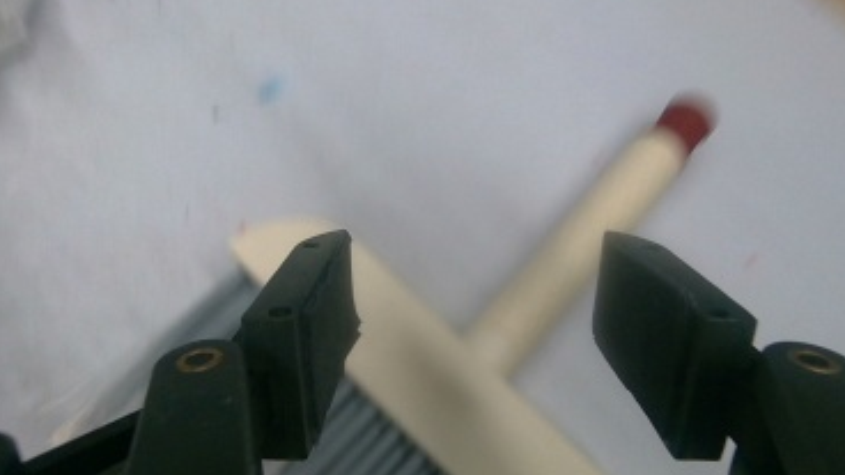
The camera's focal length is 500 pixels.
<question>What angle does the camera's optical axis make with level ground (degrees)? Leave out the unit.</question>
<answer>66</answer>
